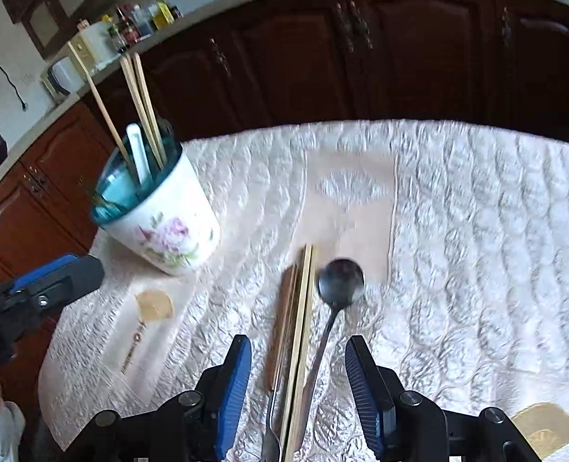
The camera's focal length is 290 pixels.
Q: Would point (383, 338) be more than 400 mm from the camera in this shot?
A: No
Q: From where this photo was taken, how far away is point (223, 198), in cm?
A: 36.0 cm
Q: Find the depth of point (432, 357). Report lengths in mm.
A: 172 mm
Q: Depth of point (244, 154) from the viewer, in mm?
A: 351 mm
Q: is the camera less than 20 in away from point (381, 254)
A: Yes
